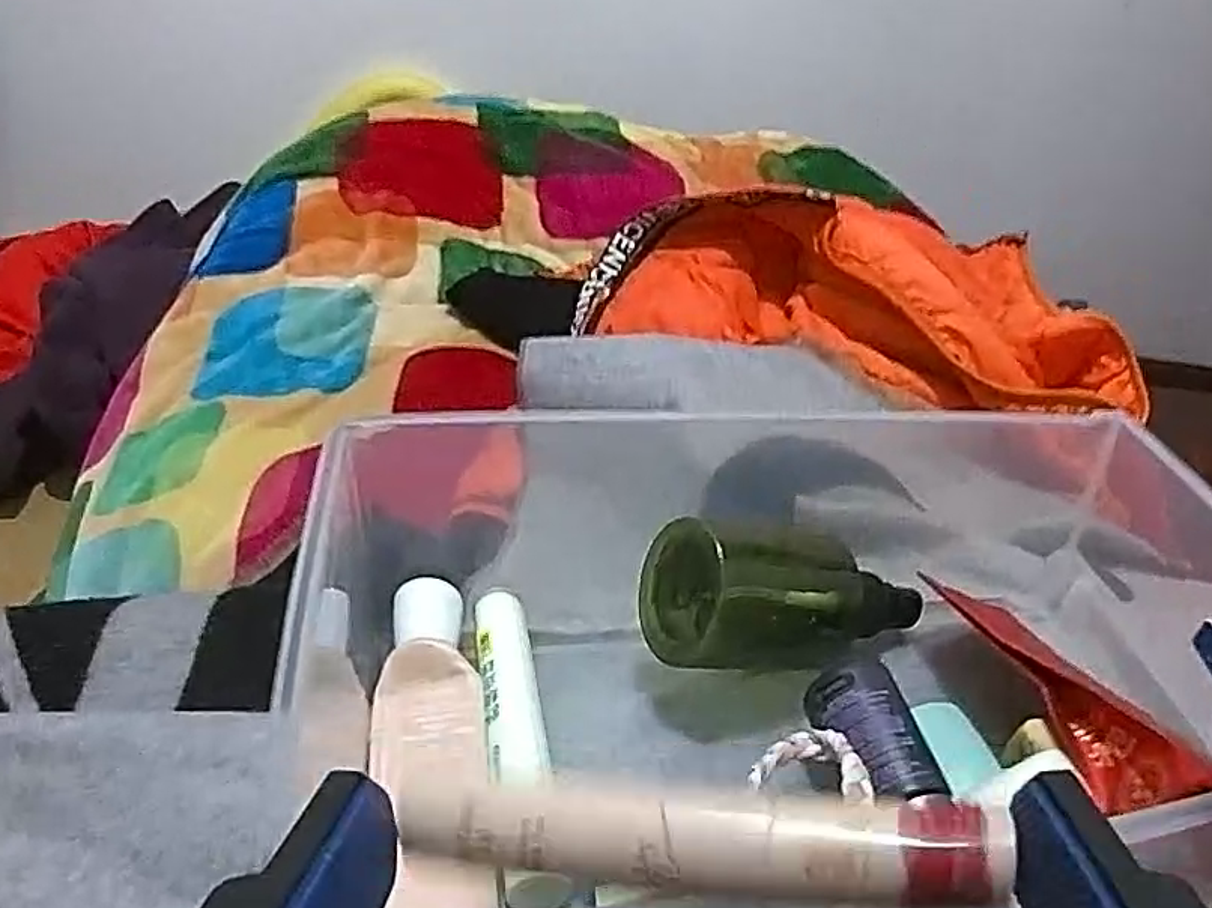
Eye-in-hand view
Input: With left and right reversed by mistake, which of the red packet @ (1096, 713) or the pink tube @ (427, 713) would be picked as 'the one on the right'?
Output: the pink tube
Input: To push the green bottle @ (766, 593) toward the red packet @ (1096, 713), should I put my hand on the right or left side of the green bottle @ (766, 593), as seen from the camera?
Output: left
Input: Is a rightward move in the image the correct choice for getting from the pale green tube @ (518, 690) to the green bottle @ (766, 593)?
Output: yes
